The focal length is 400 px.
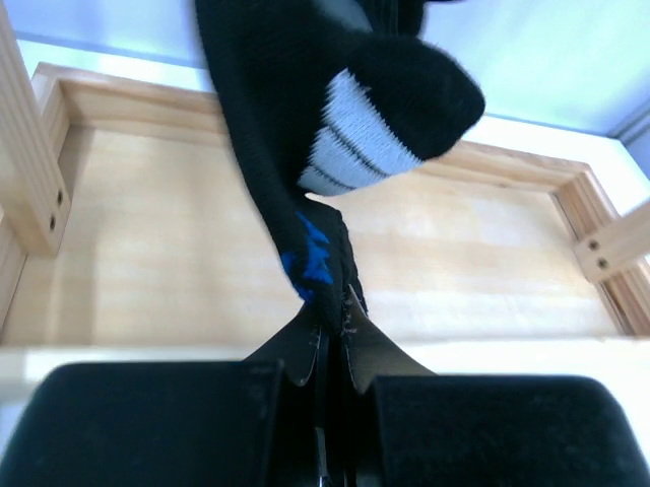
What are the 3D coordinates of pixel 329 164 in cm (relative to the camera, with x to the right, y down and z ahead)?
(0.0, -1.9, 9.7)

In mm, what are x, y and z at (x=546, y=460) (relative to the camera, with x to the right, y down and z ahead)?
(16, 16, 29)

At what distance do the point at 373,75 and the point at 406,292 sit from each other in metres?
0.283

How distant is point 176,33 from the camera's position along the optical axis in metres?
0.420

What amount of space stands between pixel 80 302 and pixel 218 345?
94 mm

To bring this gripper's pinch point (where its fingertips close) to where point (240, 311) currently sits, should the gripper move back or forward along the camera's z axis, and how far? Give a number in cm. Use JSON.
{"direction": "forward", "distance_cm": 14.2}

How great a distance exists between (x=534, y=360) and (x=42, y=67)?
428 millimetres

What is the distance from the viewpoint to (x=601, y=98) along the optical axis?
61.5 centimetres

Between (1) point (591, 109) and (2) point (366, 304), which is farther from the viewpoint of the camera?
(1) point (591, 109)

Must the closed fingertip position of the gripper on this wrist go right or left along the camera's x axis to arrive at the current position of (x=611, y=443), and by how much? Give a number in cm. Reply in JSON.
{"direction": "right", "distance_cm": 2.0}

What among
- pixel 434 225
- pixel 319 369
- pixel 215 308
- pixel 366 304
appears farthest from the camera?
pixel 434 225

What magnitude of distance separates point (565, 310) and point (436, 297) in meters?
0.152

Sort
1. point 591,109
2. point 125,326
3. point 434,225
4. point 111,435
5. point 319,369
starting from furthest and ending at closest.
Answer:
point 591,109, point 434,225, point 125,326, point 319,369, point 111,435

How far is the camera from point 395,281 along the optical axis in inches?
13.82

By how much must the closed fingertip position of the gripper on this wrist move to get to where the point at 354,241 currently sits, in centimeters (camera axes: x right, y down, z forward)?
(2.1, -2.1, 21.1)

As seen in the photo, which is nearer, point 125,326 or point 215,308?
point 125,326

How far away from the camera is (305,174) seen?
99mm

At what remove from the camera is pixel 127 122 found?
0.334 m

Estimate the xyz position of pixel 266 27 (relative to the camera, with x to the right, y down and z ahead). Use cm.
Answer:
(-1.3, -4.4, 7.9)

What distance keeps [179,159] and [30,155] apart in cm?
14.4

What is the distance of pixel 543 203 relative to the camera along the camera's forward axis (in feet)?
1.595

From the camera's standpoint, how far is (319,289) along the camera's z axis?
0.096 meters

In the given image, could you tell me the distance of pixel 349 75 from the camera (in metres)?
0.082

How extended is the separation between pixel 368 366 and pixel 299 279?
0.091 feet

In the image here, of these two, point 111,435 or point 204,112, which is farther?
point 204,112

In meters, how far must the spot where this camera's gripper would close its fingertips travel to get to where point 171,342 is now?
0.164

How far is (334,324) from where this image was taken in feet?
0.335
